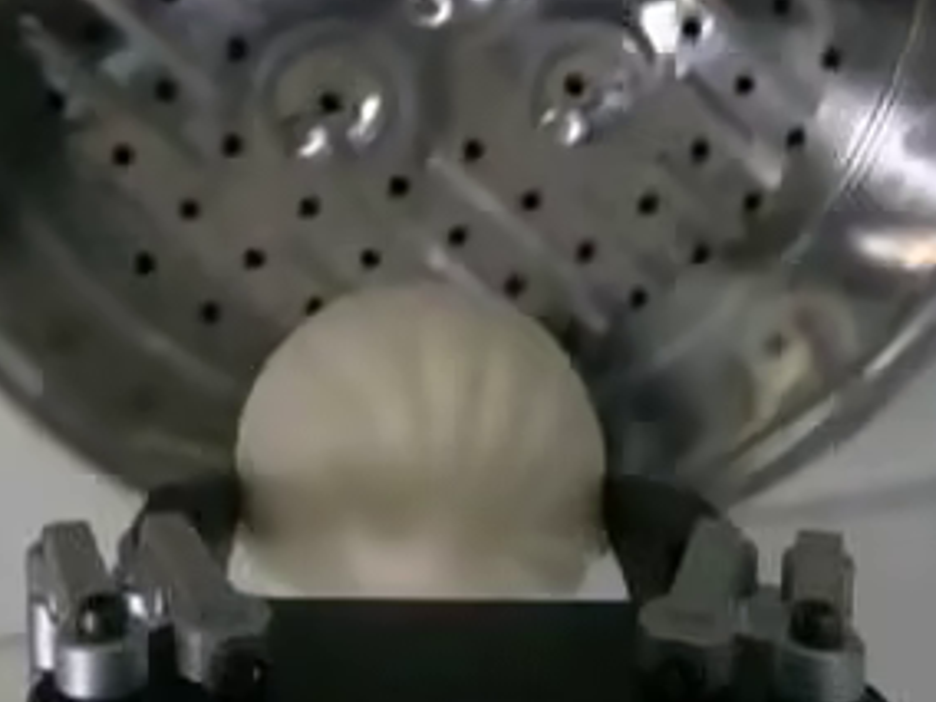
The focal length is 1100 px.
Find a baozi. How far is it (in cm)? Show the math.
Location: (416, 430)
Opposite edges: (235, 439), (604, 439)
Size in pixels = 604 - 235 = 369 px
Physical size ≈ 8.0 cm
Depth = focal length * physical size / size in pixels = 1100 * 8.0 / 369 = 23.8 cm
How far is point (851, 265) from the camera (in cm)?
29.3
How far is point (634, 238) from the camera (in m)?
0.332
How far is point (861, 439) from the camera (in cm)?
55.5
